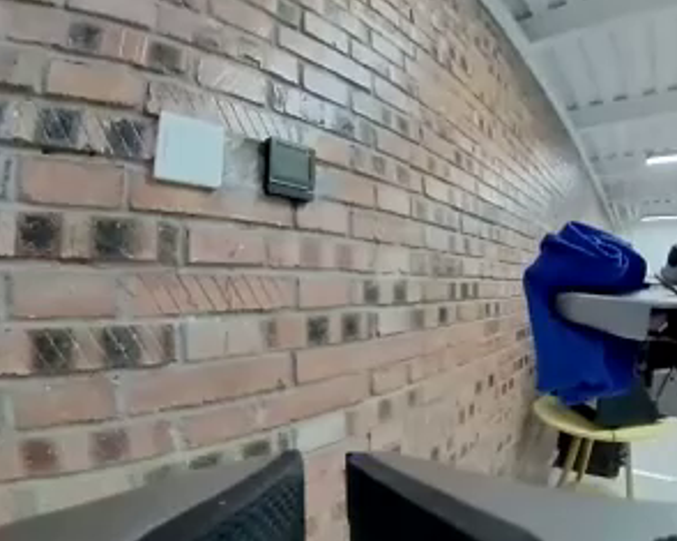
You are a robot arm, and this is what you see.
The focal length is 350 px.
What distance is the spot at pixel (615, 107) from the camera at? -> 279.1 centimetres.
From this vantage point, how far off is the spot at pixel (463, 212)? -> 95.5 centimetres.
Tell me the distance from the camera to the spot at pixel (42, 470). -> 26.7 centimetres.
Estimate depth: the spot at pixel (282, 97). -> 51.7 centimetres.
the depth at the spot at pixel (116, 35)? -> 33.5 centimetres.
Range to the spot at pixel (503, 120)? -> 128.1 centimetres.
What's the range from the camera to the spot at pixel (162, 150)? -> 37.6 centimetres.
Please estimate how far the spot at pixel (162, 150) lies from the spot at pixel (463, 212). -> 80.8 centimetres.
